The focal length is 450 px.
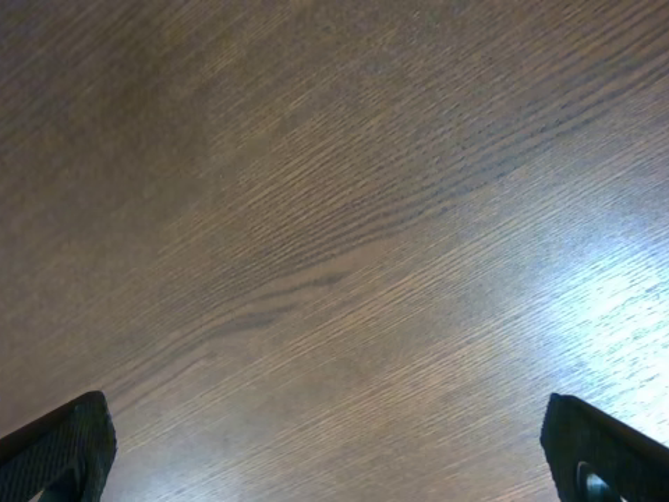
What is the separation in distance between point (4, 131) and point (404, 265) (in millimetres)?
250

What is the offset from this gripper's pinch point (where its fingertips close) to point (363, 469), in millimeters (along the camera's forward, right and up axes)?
(204, 20, -110)

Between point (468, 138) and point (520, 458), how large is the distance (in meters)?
0.202

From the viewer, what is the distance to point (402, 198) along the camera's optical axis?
256 mm

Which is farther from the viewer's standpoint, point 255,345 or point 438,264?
point 255,345

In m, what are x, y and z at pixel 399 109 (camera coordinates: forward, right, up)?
(0.245, 0.035, 0.077)

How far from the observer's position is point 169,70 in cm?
24.9

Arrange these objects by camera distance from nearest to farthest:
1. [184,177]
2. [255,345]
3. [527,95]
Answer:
1. [527,95]
2. [184,177]
3. [255,345]

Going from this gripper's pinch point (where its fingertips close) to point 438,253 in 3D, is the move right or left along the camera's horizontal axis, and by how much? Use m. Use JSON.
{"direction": "right", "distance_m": 0.061}

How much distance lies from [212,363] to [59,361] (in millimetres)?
106

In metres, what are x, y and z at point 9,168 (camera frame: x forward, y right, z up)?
(0.270, -0.197, 0.050)

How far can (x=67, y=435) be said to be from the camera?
0.256 ft

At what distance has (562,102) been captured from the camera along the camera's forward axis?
0.237 metres

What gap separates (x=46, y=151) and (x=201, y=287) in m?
0.122

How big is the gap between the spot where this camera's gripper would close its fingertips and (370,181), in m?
0.177

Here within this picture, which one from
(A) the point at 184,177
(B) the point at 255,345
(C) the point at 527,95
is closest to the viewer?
(C) the point at 527,95

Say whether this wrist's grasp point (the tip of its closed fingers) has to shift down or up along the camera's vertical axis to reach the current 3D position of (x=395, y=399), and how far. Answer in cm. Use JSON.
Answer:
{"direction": "down", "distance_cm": 5.9}

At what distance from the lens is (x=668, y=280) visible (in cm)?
25.4

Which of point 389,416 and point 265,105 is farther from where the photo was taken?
point 389,416

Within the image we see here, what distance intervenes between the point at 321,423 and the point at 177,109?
0.211 metres

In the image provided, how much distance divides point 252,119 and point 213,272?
9.4cm

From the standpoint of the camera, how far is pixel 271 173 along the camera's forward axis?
258 mm

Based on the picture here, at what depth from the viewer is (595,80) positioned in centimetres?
23.4

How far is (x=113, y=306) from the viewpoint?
0.286 m

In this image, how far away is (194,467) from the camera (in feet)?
1.015

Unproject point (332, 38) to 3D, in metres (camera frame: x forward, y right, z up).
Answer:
(0.239, -0.001, 0.113)
